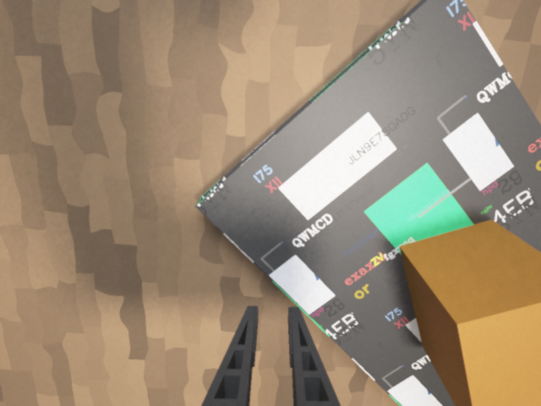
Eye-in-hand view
Prompt: What's the extra depth of pixel 362,146 beyond the block seen at 479,313? Answer in mm.
Response: 34 mm

Prompt: From the camera, how far is the book seen at 386,186? Answer in mm.
Response: 159 mm

Prompt: How far is the book seen at 386,186 away from the block seen at 479,313? Answer in mm.
Response: 61 mm

Prompt: What's the z-distance of pixel 122,220 from the camera? Answer in mm.
Response: 176 mm

Prompt: From where this photo was taken, how far away is pixel 409,135? Answer in mm.
Response: 151 mm

Prompt: What's the camera's distance to pixel 254,211? Answer in mm.
Response: 162 mm

